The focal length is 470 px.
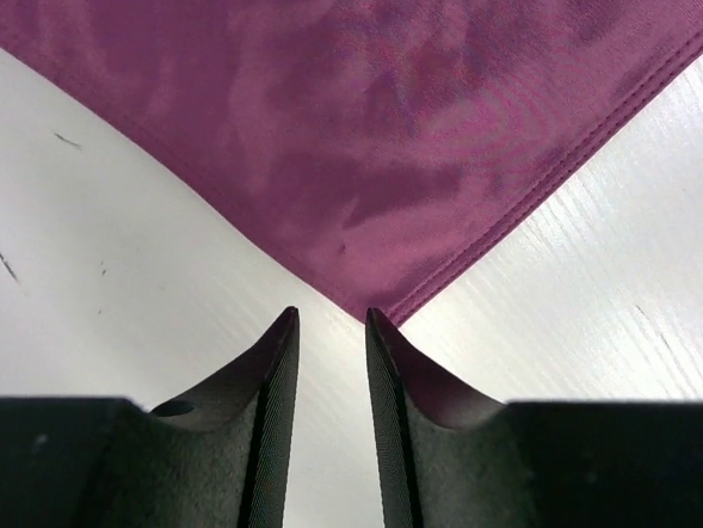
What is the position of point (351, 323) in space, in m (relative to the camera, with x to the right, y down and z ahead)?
(0.000, 0.025, 0.200)

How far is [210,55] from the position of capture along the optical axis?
0.16 metres

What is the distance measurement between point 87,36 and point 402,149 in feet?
0.39

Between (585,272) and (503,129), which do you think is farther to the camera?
(585,272)

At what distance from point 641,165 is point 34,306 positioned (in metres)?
0.26

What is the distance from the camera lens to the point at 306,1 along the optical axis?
0.504 ft

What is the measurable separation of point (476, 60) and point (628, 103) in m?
0.05

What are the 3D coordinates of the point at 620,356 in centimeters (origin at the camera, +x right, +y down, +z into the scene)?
(11.4, 3.9, 19.9)

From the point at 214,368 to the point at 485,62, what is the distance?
16.8 cm

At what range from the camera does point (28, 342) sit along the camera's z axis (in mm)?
214

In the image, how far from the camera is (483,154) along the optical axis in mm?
168

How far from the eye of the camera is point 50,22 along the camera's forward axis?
16.0 centimetres

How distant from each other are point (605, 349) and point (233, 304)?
0.16 m

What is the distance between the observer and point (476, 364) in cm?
20.5

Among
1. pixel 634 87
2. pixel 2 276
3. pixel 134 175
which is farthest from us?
pixel 2 276

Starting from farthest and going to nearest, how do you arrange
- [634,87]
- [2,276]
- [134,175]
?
[2,276] > [134,175] > [634,87]

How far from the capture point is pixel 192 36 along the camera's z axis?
0.524 feet

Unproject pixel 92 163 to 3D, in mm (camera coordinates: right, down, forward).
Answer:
(-101, -39, 180)

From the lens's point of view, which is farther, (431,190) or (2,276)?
(2,276)

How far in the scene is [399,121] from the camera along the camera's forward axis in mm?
166

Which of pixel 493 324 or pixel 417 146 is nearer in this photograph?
pixel 417 146

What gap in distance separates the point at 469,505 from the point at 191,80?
16.4 cm

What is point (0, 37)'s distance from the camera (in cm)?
16.3
